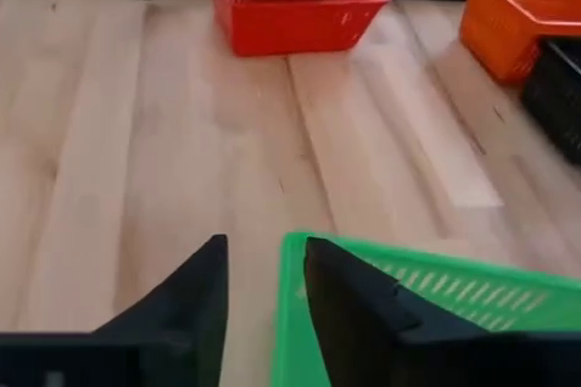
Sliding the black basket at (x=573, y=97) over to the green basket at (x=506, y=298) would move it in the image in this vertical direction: down.
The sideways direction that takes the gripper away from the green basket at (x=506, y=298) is left.
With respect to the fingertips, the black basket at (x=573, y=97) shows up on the right side of the frame.
